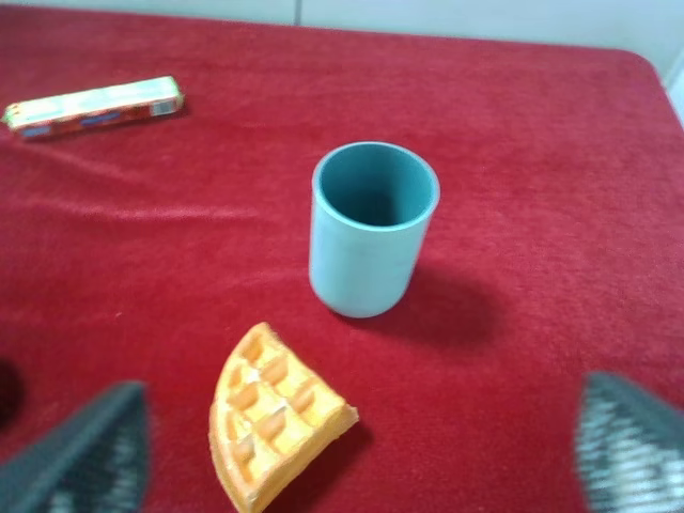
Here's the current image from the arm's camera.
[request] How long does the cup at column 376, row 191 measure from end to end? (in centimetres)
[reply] 11.3 cm.
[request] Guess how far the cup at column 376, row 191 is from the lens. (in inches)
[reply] 16.7 in.
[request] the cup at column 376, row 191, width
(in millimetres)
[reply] 69 mm.
